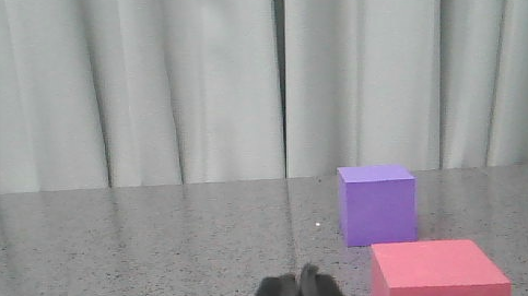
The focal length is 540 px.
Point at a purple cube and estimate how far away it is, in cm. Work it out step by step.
Location: (376, 193)
Edges: (340, 206), (415, 203)
Apparent span = √((415 - 340)² + (206 - 203)²) = 75 px
Real span ≈ 6.4 cm
Depth = focal length · real span / apparent span = 540 · 6.4 / 75 = 46.1 cm
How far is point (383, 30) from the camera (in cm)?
68.6
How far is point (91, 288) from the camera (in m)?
0.423
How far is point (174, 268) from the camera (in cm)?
45.3
